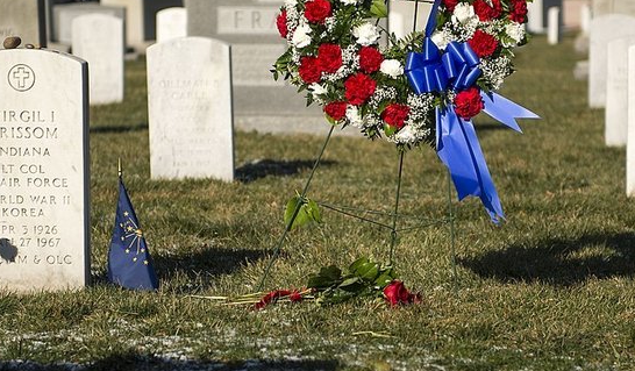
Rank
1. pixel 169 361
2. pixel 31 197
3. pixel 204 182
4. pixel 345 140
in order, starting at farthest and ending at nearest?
1. pixel 345 140
2. pixel 204 182
3. pixel 31 197
4. pixel 169 361

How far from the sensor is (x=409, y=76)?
6143 mm

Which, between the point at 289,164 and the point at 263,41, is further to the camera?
the point at 263,41

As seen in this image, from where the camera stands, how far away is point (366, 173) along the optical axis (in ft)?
35.3

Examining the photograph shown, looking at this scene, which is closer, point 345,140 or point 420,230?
point 420,230

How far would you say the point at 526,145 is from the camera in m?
12.5

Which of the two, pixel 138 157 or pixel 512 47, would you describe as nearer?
pixel 512 47

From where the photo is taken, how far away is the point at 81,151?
6.57 meters

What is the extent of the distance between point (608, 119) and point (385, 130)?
640 centimetres

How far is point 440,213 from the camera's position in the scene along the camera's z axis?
29.5ft

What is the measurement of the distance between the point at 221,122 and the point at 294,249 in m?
2.75

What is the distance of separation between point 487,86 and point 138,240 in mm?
1876

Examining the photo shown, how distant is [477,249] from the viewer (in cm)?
773

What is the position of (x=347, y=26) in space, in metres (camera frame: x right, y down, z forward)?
(0.13, -0.72, 6.21)

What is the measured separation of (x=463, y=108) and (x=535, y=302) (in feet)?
3.29

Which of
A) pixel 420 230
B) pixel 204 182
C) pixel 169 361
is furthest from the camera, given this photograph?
pixel 204 182

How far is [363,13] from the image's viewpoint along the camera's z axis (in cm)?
622

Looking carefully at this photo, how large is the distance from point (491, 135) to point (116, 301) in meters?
7.72

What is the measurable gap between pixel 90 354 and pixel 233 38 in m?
8.26

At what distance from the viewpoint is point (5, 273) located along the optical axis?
6758mm

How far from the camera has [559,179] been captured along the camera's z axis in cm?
1040

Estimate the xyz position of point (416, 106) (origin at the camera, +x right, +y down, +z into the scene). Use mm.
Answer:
(449, -357, 6179)

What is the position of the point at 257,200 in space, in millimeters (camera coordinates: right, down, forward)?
(-414, 104, 9491)
